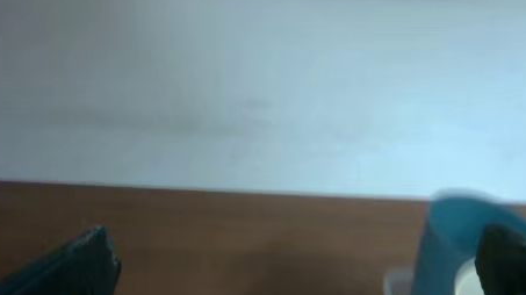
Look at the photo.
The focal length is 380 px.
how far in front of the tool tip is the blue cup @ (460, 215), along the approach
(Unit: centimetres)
18.7 cm

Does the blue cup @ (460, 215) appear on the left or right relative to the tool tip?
right

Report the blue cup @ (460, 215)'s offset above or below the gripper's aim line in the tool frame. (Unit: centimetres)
15.7 cm down

